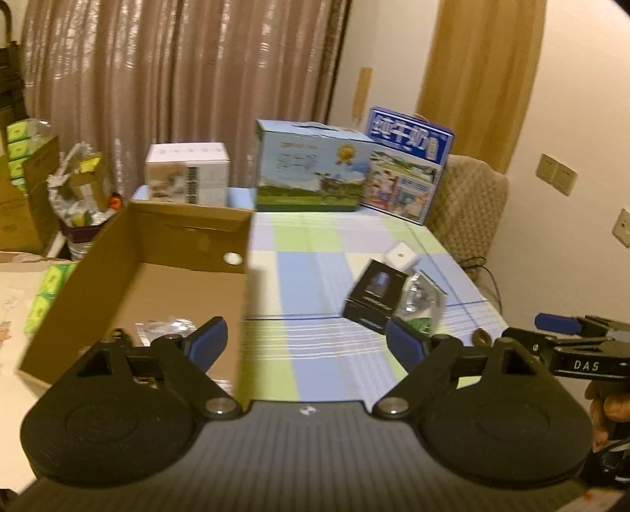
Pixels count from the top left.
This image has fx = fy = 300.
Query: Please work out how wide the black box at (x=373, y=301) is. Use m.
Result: approx. 0.077m
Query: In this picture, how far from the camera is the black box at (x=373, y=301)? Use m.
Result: approx. 0.450m
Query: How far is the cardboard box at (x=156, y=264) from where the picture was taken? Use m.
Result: approx. 0.481m
